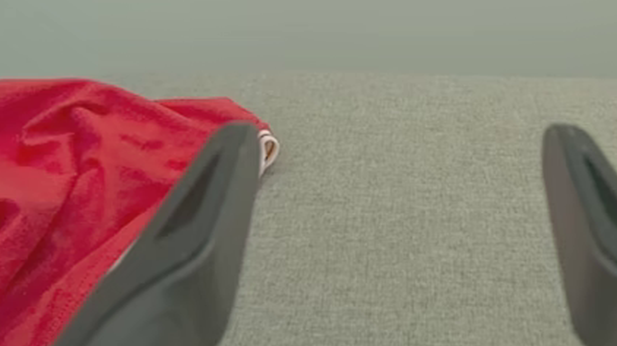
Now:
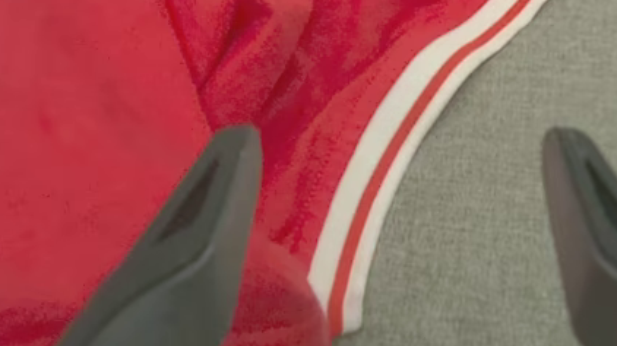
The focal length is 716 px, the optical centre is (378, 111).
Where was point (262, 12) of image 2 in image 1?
[14, 210]
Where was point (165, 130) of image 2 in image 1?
out of view
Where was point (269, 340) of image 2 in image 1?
out of view
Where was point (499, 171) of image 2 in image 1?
hidden
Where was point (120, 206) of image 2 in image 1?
out of view
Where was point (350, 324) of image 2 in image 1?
out of view
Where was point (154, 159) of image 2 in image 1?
out of view
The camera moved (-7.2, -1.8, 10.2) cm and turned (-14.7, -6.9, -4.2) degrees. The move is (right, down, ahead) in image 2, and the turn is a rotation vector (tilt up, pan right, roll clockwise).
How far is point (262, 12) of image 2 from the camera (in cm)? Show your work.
Match in image 1: (14, 210)
Lens distortion: small
With the camera's turn undone = (14, 210) rotated by (14.7, 6.9, 4.2) degrees = (117, 2)
Shift in x = 117 - 262 = -145 px
Pixels from centre = 117 - 378 = -261 px
Depth = (focal length * move right - pixels from centre * move ahead) / shift = (716 * (-7.2) - (-261) * 10.2) / (-145) = (-5155.2 - (-2662.2)) / (-145) = -2493 / (-145) = 17.2 cm
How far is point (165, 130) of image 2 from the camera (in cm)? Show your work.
Match in image 1: out of view, so can't triangulate
Depth ~ 14.3 cm
